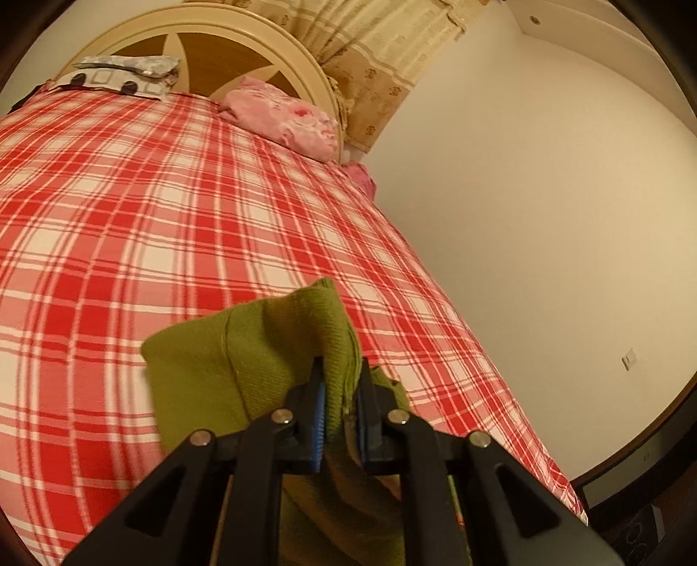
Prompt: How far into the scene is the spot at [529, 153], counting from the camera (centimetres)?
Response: It's roughly 106.2 centimetres from the lens.

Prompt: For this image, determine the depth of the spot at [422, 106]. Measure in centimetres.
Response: About 152.3 centimetres.

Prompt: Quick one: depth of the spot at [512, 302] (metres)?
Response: 1.161 metres.

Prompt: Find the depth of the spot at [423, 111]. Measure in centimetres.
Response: Roughly 154.5 centimetres.

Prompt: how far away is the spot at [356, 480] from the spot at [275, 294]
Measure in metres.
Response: That's roughly 0.278 metres.

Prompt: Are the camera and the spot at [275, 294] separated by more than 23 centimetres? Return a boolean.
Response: True

